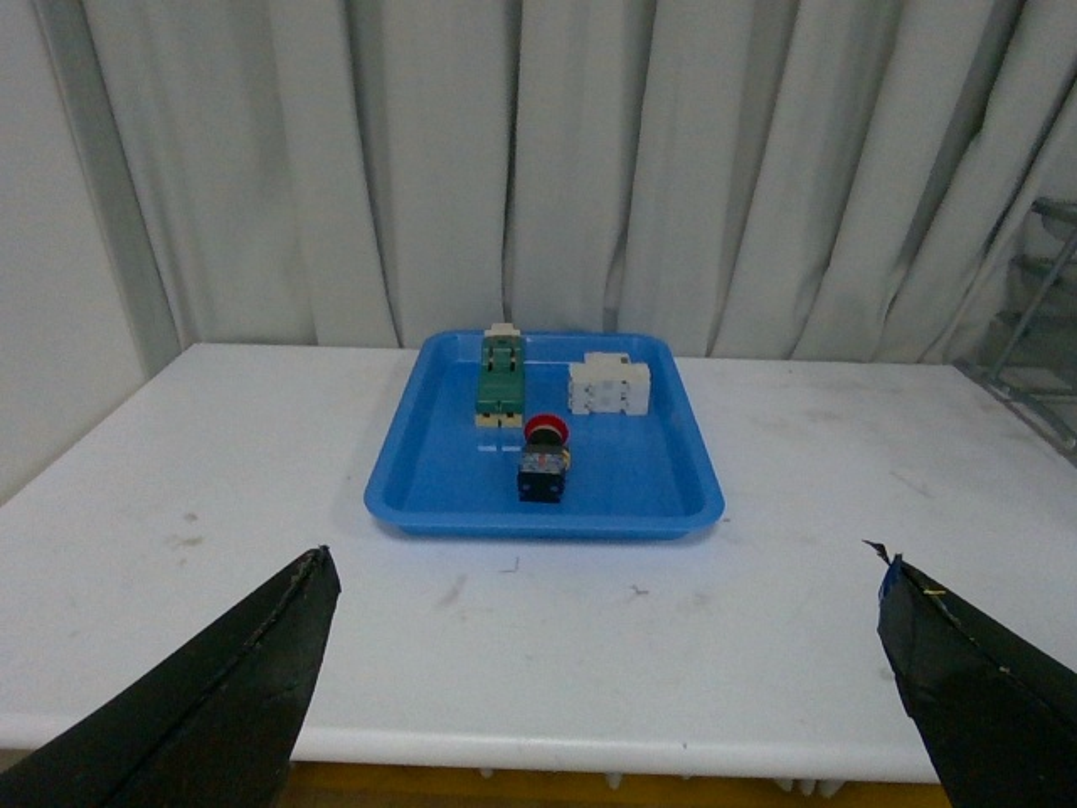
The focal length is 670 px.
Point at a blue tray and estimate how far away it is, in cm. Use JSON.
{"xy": [673, 489], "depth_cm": 54.5}
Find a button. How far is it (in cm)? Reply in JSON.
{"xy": [544, 458], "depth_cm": 52.4}
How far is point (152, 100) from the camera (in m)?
0.608
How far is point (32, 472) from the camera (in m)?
0.564
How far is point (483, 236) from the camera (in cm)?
67.1
